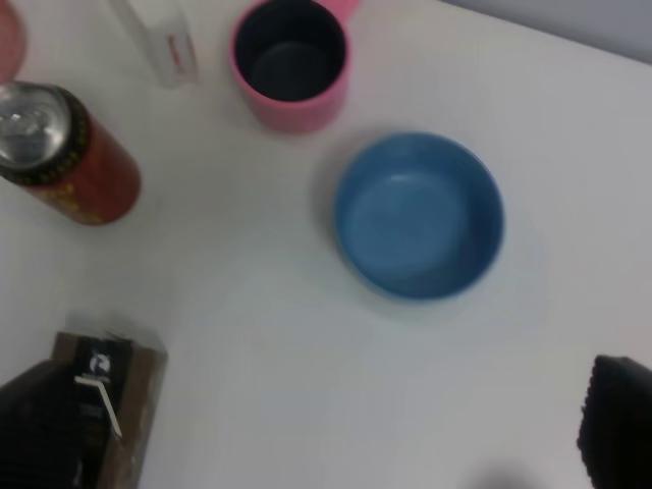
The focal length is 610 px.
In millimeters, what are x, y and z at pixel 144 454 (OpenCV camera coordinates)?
(-121, 139, 418)

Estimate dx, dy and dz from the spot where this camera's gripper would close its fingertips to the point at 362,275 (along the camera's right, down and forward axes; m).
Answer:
(0.022, -0.012, 0.306)

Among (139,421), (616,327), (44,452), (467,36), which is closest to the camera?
(44,452)

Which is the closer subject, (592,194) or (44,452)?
(44,452)

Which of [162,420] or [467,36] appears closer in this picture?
[162,420]

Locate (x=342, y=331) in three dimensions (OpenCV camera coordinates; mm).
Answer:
(14, 60, 444)

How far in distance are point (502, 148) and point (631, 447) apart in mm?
390

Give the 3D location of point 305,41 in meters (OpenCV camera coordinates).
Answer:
(-0.014, -0.160, 0.476)

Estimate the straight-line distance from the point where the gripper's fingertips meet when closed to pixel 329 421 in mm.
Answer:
323

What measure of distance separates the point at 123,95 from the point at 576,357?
1.291 ft

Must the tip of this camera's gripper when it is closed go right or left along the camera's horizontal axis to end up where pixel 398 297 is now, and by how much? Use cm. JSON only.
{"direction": "right", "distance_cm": 4.8}

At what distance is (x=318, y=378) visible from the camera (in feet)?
1.432

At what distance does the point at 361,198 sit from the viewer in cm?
45.7

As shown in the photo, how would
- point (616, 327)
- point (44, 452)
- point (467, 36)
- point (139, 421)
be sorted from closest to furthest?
point (44, 452) → point (139, 421) → point (616, 327) → point (467, 36)

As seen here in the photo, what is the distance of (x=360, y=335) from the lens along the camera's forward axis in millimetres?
443

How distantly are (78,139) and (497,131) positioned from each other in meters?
0.300

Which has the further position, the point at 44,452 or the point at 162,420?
the point at 162,420

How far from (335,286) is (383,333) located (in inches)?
1.91

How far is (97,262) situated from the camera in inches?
18.06

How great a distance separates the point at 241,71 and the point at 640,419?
39.2 centimetres

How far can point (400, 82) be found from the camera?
0.486 m

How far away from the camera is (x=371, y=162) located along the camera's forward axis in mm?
451

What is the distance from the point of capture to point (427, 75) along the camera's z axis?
486 mm

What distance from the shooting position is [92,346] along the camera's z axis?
15.54 inches

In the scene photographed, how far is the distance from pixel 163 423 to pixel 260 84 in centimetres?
26.0

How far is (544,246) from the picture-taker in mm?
454

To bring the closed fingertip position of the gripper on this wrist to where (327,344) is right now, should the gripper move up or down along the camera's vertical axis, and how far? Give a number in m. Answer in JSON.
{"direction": "down", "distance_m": 0.039}
